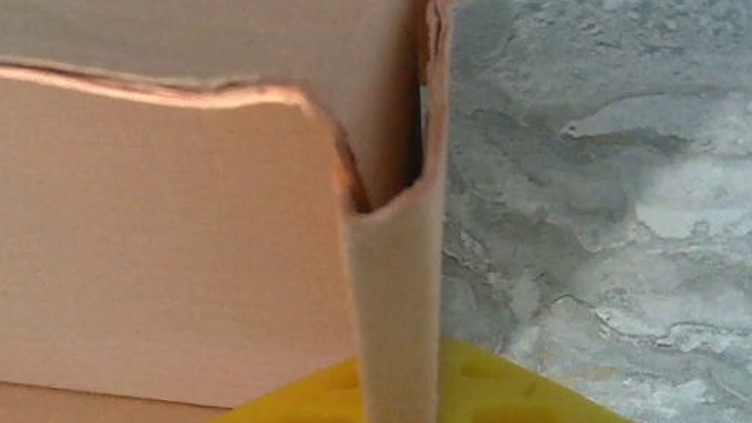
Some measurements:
### Work out how much the end effector should move sideways and vertically to point at the paper box at (141, 242).
left 0.047 m; up 0.013 m

### How far does the TCP still need to travel forward to reach the level of the paper box at (141, 242)?
0.018 m

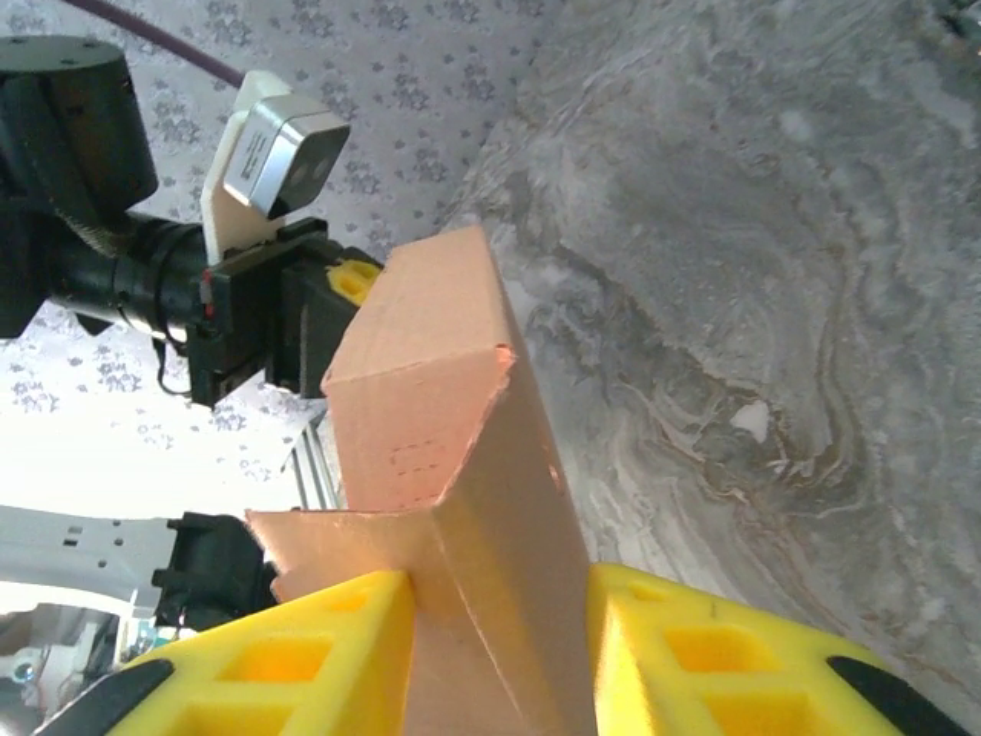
### Work out how much the end effector should move sideways and vertically to point at the box at (437, 385).
left 0.011 m; up 0.021 m

### How far does the TCP still need to travel forward to reach the level of the box at (437, 385)?
0.031 m

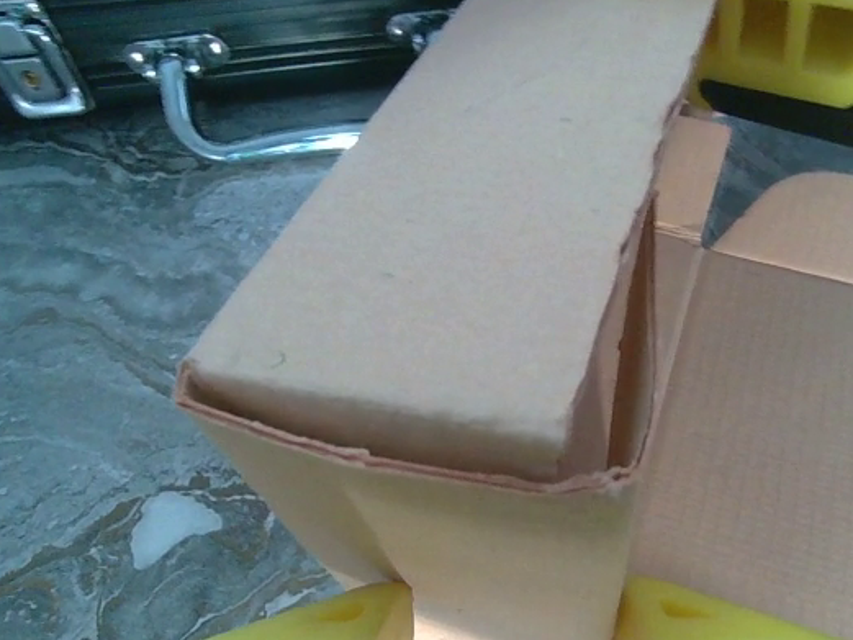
### Work out how much the end effector should move sideways and vertically to point at the box at (459, 256).
left 0.005 m; up 0.053 m

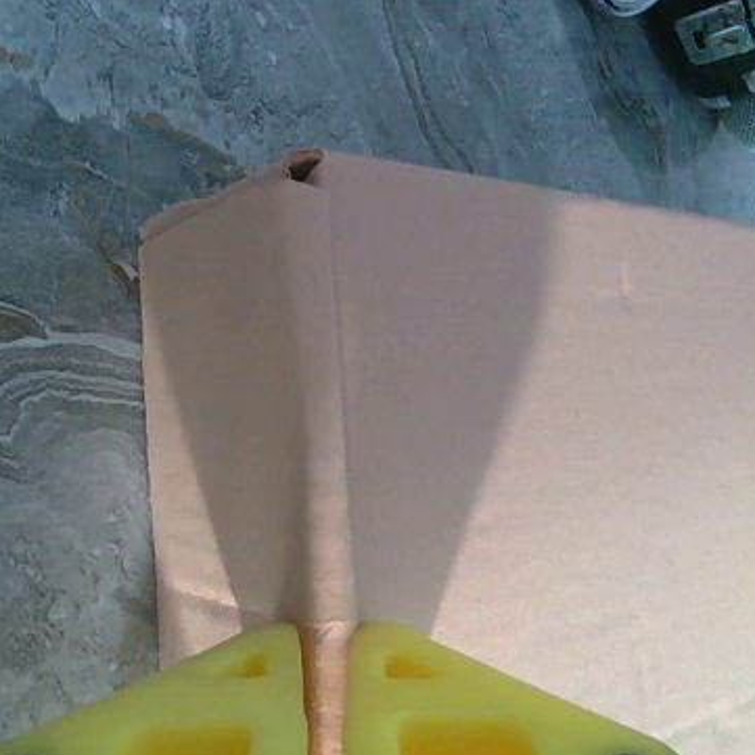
### Work out how much the end effector should move sideways and vertically to point at the box at (509, 410).
right 0.026 m; up 0.017 m

